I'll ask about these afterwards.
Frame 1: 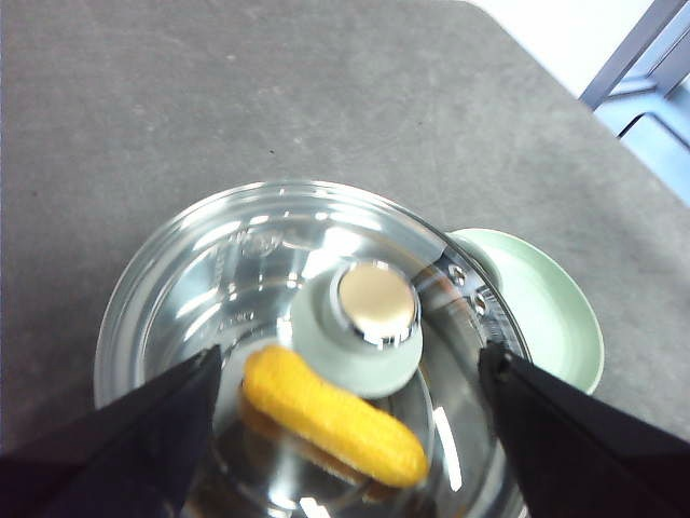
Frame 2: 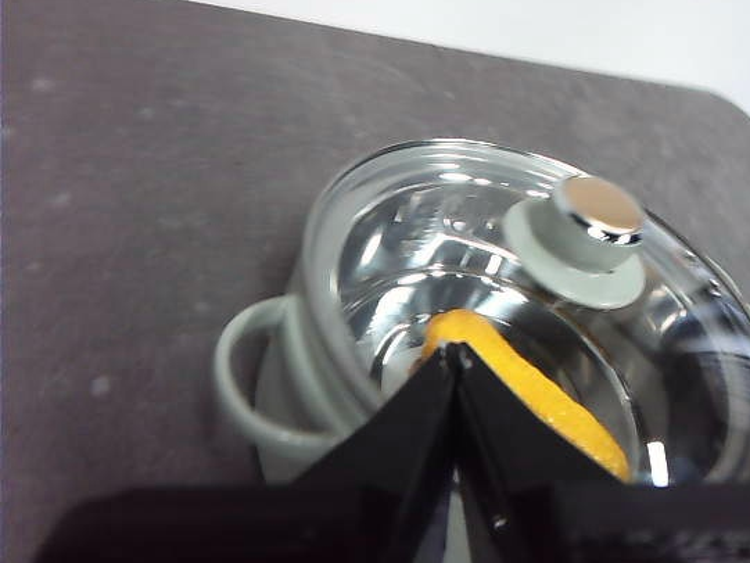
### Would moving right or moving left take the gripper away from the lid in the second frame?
left

